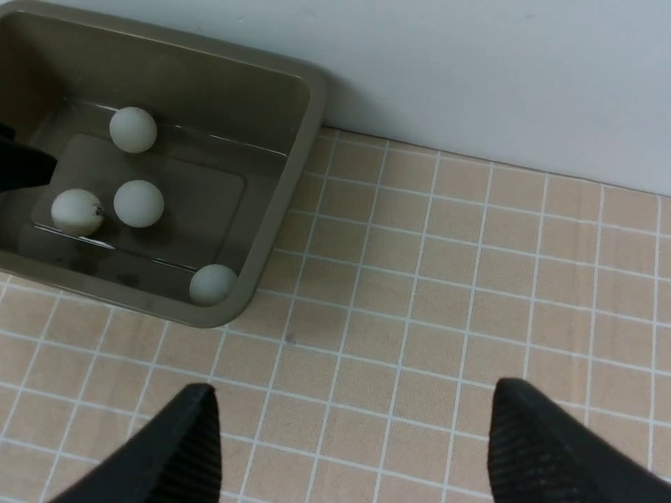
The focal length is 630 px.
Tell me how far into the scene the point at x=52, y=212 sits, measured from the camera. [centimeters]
Estimated at 53.1 cm.
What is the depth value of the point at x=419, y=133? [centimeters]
It's roughly 57.0 cm from the lens.
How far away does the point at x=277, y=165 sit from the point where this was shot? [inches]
Depth: 22.7 in.
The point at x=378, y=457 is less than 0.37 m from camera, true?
No.
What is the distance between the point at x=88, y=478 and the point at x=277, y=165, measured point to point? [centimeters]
Close to 50.6 cm.
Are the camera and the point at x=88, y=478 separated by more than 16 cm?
No.
